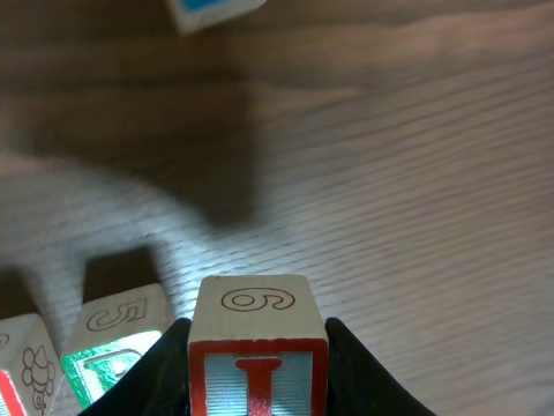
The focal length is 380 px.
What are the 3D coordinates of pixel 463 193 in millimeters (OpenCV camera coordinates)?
(77, -6, 161)

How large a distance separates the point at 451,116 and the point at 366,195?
0.148ft

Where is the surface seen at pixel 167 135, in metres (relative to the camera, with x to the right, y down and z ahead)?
(-0.037, -0.024, 0.123)

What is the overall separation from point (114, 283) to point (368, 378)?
10.0 cm

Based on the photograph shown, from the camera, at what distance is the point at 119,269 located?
0.132 m

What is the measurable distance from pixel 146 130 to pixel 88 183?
26mm

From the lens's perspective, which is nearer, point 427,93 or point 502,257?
point 427,93

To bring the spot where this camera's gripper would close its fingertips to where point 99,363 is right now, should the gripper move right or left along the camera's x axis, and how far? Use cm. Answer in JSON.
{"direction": "left", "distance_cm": 4.5}

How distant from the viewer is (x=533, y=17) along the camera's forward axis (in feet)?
0.481

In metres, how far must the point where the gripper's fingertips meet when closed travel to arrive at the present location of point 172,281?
0.054

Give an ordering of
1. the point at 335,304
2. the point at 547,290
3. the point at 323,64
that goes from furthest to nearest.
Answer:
1. the point at 547,290
2. the point at 335,304
3. the point at 323,64

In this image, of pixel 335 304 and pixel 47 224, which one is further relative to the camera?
pixel 335 304

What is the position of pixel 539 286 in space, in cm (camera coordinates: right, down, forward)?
(12.6, 3.8, 18.8)

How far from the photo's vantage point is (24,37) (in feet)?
0.344

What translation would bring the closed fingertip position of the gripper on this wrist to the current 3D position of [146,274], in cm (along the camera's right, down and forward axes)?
(-4.1, -0.9, 4.0)

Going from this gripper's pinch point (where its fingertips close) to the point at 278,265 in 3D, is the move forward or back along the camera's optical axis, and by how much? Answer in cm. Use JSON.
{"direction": "forward", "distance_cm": 5.3}

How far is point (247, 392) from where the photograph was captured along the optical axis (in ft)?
0.251

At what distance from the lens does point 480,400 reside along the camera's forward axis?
0.201m

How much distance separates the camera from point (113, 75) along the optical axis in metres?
0.114

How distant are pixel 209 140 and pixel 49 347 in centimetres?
9.3

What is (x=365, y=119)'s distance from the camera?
0.140 meters

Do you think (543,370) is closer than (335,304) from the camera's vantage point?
No

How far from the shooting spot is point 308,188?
0.467ft

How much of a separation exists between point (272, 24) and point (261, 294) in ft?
0.283

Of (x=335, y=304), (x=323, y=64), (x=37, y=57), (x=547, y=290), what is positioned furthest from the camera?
(x=547, y=290)

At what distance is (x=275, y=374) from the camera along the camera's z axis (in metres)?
0.076

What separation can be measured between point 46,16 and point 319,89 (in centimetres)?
8.8
